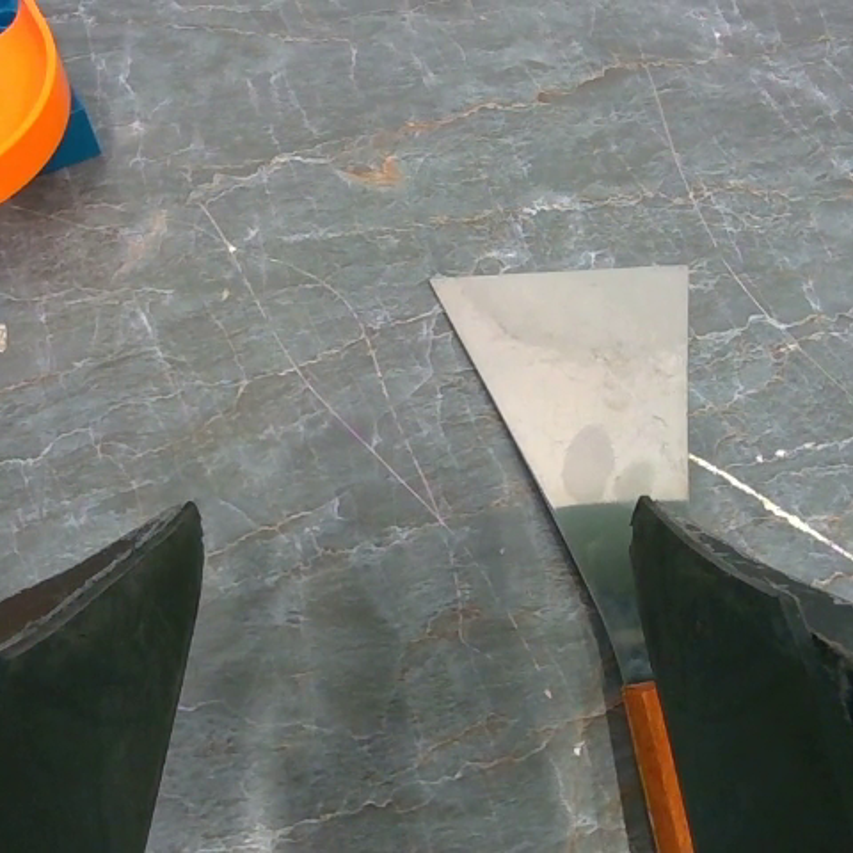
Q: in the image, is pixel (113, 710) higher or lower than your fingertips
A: lower
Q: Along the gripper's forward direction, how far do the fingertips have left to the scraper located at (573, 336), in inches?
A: 3.5 in
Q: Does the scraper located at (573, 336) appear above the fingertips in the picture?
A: yes
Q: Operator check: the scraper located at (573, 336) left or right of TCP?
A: right
